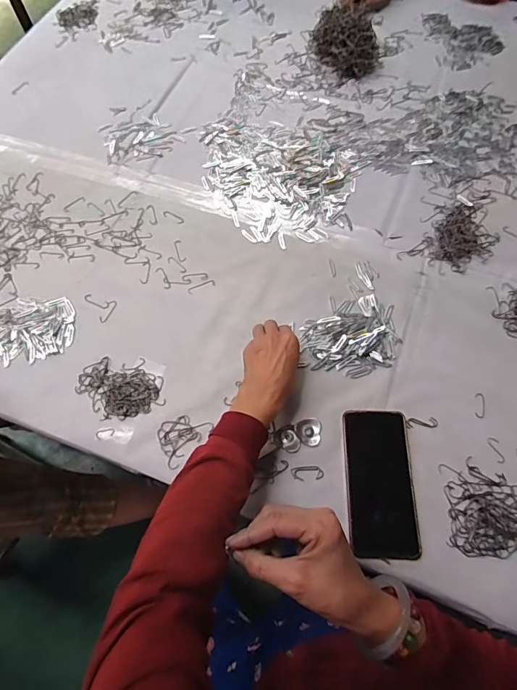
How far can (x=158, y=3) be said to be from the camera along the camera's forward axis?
3.220ft

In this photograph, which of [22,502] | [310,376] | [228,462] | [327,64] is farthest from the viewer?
[327,64]

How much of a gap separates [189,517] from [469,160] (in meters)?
0.731

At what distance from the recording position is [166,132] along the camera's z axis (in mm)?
790

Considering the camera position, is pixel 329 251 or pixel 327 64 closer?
pixel 329 251

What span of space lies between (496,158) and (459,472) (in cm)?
55.0

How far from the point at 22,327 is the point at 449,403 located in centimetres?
61.3

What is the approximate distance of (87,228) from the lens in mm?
696

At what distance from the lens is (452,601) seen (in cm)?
43.7

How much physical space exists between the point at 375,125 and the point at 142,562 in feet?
2.617

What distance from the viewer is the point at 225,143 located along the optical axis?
767mm

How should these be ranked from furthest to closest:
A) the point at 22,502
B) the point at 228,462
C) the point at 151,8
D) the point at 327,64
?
the point at 151,8 → the point at 327,64 → the point at 22,502 → the point at 228,462

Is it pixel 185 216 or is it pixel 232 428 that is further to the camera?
pixel 185 216

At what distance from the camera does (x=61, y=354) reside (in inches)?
23.60

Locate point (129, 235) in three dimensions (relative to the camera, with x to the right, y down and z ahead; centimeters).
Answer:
(-21.4, -18.2, 68.7)

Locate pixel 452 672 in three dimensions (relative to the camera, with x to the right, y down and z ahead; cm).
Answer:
(14.7, 24.7, 31.1)

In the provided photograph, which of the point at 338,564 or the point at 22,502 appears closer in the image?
the point at 338,564

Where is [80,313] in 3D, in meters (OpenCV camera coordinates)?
(-0.269, -0.048, 0.625)

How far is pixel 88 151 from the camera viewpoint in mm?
783

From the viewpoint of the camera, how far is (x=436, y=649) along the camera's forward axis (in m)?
0.321

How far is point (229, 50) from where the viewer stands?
0.884 m

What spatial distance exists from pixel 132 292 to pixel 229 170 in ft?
0.946

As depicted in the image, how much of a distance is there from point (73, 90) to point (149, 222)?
0.415 meters
